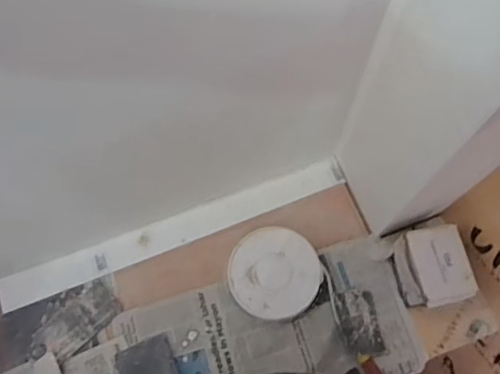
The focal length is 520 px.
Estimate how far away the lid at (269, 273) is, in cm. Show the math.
Edge pixels: (226, 273), (323, 273)
Actual size ≈ 18.2 cm
Size in the image = 323 - 226 = 97 px
Depth = focal length · actual size / size in the image = 520 · 18.2 / 97 = 97.6 cm
